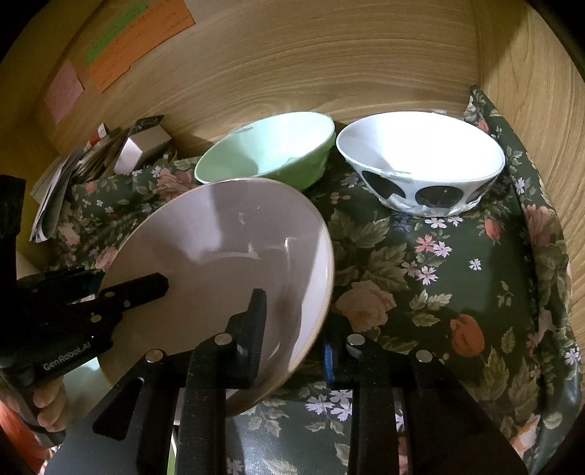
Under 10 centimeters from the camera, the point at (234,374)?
Yes
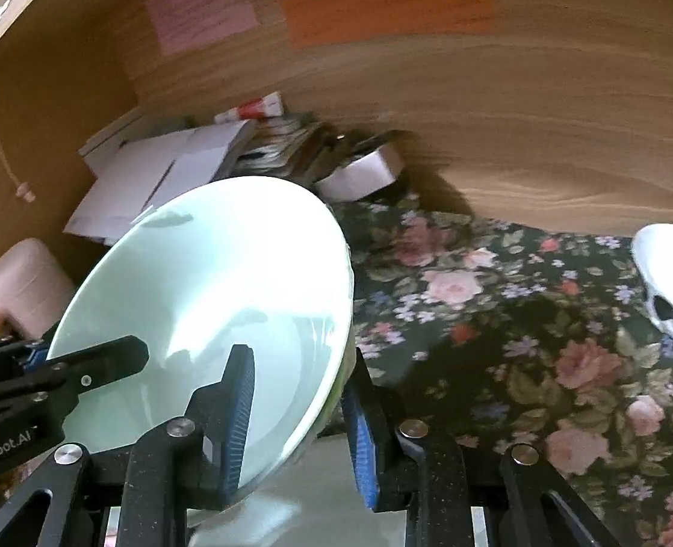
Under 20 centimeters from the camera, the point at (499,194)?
No
